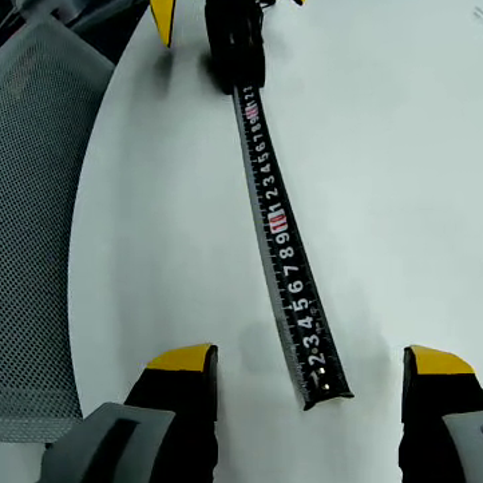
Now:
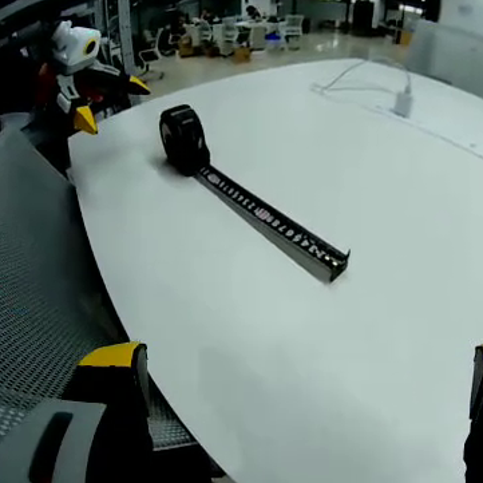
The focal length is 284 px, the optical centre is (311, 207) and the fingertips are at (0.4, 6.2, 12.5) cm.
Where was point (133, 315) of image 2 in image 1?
[79, 297]
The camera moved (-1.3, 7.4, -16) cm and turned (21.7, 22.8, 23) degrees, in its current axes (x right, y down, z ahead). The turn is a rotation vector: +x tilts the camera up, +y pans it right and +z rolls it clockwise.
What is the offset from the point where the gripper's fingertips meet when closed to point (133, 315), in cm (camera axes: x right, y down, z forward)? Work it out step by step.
In image 1: (79, 297)
Lens distortion: too large to triangulate
Depth by eye ≈ 19.1 cm
Right of the camera ≈ -14.9 cm
Down from the camera ≈ 9.0 cm
From the fingertips = (right, down, depth) - fingertips = (-14.9, 9.0, 19.1) - (0.4, 6.2, 12.5) = (-15.3, 2.8, 6.6) cm
Between the fingers? no
